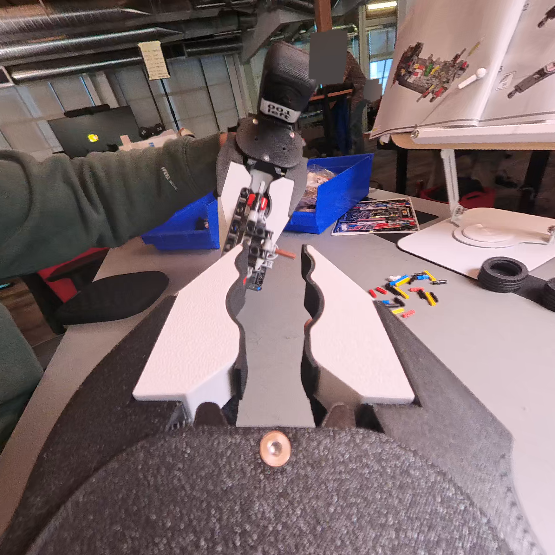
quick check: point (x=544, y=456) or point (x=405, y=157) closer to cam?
point (x=544, y=456)
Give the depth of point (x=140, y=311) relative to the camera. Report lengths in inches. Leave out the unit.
16
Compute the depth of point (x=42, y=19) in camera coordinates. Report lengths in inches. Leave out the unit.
144
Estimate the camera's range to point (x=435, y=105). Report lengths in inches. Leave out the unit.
14
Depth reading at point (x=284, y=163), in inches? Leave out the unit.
10
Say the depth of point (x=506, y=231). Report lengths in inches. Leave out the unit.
15
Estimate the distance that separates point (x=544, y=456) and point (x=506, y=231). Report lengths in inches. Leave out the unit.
13
